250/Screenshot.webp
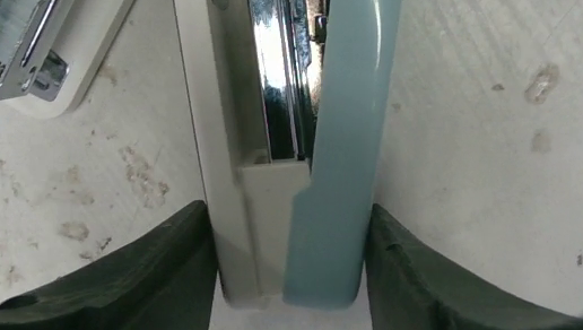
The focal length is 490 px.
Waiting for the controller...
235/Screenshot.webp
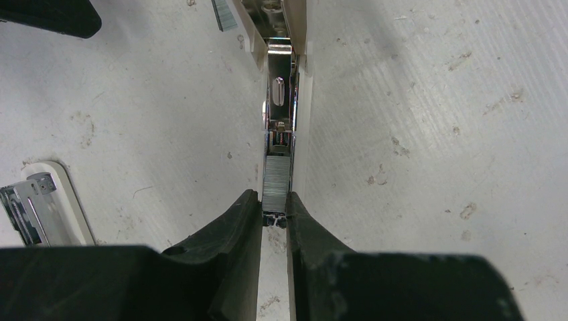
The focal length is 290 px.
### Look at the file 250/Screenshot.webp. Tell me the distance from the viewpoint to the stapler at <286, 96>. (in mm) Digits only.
124

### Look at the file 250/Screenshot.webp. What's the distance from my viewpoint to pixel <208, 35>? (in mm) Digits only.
117

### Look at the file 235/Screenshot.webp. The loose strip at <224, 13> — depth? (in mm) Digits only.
169

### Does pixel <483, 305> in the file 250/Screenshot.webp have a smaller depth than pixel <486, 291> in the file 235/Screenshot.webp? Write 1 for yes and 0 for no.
0

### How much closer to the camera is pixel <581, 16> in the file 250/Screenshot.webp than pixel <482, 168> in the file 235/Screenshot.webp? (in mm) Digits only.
43

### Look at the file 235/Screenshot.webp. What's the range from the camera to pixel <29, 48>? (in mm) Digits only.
188

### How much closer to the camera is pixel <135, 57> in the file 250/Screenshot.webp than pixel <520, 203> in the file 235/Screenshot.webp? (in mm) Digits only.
26

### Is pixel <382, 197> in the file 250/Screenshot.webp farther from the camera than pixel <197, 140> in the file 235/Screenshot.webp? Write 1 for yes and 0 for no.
0

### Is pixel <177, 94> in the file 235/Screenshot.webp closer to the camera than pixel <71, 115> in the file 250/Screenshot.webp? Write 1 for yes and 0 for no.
0

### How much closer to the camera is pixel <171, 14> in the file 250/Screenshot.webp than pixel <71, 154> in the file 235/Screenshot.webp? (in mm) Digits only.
58

